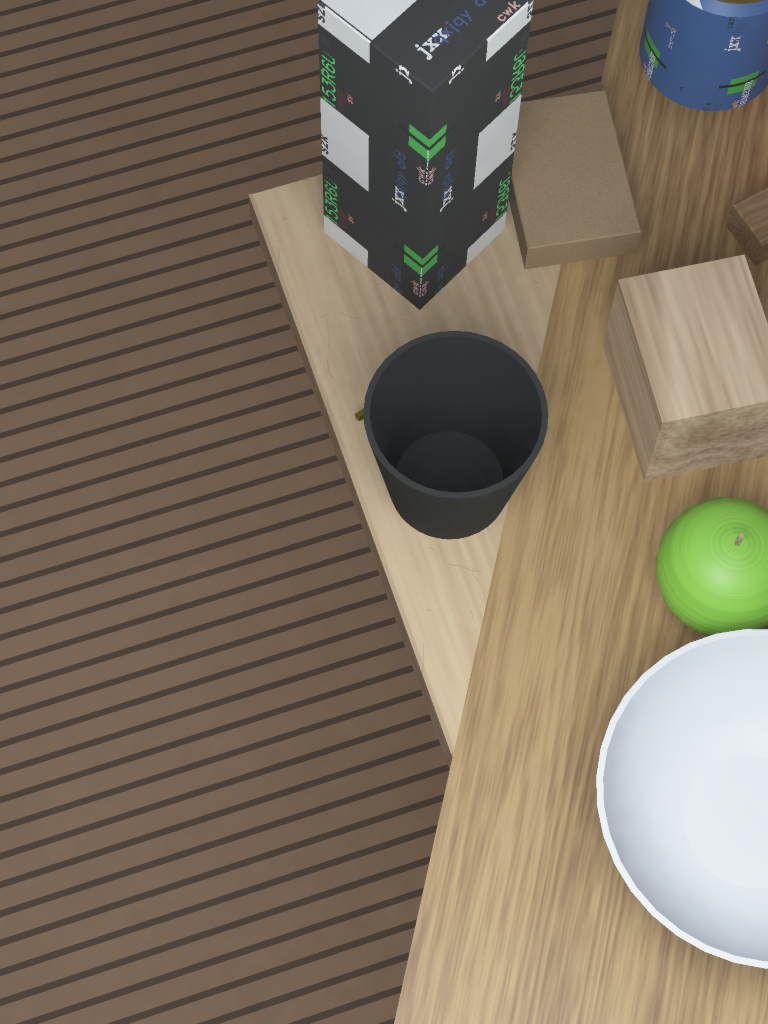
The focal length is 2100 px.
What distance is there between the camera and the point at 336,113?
0.998 m

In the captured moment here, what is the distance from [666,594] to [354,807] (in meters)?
0.808

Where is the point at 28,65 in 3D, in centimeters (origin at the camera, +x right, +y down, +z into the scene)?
(-34.6, -43.5, 204.6)

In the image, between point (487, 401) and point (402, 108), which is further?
point (487, 401)

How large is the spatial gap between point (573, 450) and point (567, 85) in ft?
3.452

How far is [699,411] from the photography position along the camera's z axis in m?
0.999

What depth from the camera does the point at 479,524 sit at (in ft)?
3.382

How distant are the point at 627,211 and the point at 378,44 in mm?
223

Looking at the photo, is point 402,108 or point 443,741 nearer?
point 402,108

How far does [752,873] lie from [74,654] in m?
0.944

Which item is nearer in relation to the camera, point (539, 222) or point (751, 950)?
point (751, 950)

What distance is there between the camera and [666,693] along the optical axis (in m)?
0.984

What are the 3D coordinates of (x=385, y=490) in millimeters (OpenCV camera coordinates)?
(1, -11, 1059)

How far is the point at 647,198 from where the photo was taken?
1.125 meters

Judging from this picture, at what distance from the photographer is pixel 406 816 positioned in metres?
1.764

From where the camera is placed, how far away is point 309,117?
79.79 inches

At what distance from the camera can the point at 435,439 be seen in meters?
1.065
